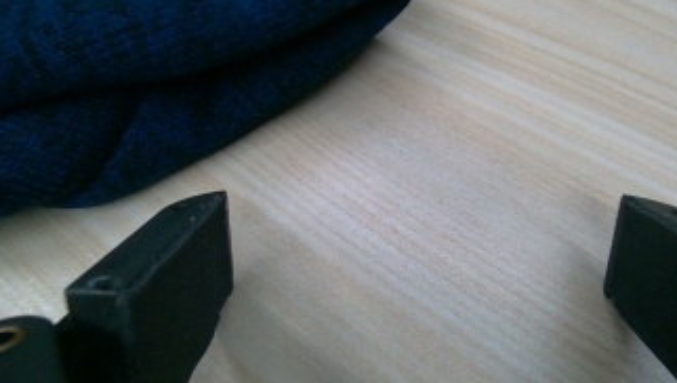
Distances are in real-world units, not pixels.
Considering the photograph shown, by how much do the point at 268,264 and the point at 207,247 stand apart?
0.035 meters

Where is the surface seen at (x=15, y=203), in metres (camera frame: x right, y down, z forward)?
(-0.074, 0.003, 0.111)

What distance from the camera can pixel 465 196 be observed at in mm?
113

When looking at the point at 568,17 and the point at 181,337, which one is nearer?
the point at 181,337

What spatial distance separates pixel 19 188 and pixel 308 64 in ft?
0.243

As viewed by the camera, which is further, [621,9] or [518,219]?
[621,9]

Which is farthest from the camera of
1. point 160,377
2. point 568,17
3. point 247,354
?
point 568,17

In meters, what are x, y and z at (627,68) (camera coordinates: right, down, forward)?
(0.085, -0.036, 0.127)

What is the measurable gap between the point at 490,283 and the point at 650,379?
0.038m

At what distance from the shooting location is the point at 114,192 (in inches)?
4.67

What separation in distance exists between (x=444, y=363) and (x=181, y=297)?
0.057m

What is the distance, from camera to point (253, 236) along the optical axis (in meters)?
0.113

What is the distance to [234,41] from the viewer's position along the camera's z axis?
11.1 centimetres

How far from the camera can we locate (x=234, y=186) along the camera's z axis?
0.391ft

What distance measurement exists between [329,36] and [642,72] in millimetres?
91

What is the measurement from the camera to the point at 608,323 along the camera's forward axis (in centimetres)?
9.7

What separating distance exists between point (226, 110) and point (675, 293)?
0.106m

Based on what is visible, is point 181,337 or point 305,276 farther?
point 305,276

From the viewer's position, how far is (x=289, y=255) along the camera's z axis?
110mm

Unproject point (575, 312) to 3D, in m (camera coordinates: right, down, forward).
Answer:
(0.053, 0.027, 0.099)

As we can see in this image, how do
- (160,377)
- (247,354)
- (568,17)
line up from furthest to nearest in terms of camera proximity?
(568,17), (247,354), (160,377)

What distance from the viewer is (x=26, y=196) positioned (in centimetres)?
11.1

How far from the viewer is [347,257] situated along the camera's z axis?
0.356 feet
